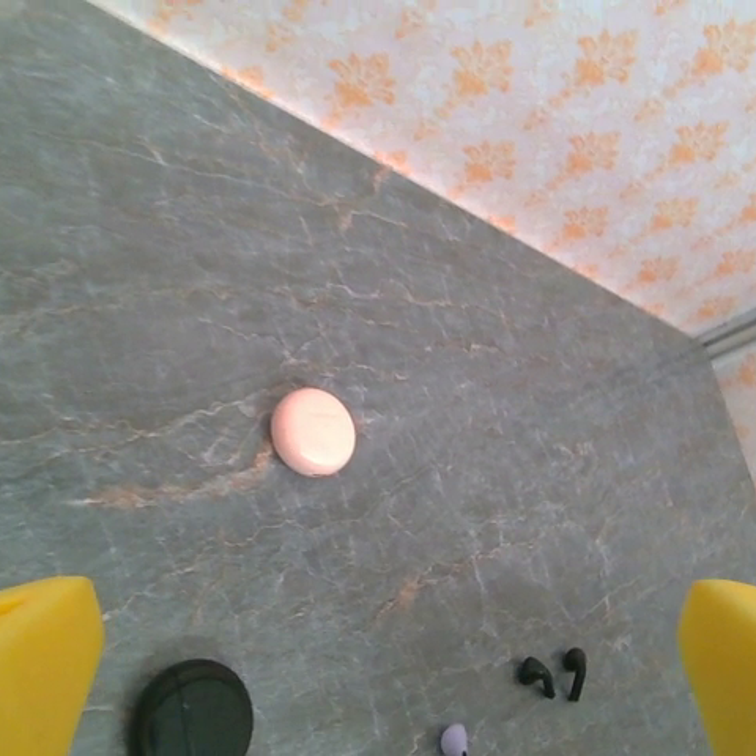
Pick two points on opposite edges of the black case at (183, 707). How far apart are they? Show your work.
Actual span ≈ 4.5 cm
Edges: (136, 707), (251, 707)
Apparent span = 251 - 136 = 115 px
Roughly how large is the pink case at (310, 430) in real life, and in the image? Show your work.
Actual span ≈ 5.0 cm
Edges: (281, 400), (345, 465)
Apparent span = √((345 - 281)² + (465 - 400)²) = 91 px
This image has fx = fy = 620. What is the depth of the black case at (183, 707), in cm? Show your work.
Distance = focal length × actual span / apparent span = 620 × 4.5 / 115 = 24.3 cm
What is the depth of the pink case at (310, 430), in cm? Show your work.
Distance = focal length × actual span / apparent span = 620 × 5.0 / 91 = 34.1 cm
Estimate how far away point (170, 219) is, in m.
0.355
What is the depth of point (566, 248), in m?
0.672
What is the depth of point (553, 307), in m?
0.599
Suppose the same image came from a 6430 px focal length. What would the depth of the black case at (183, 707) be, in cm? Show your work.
Distance = focal length × actual span / apparent span = 6430 × 4.5 / 115 = 251.6 cm
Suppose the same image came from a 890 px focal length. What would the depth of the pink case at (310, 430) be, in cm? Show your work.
Distance = focal length × actual span / apparent span = 890 × 5.0 / 91 = 48.9 cm
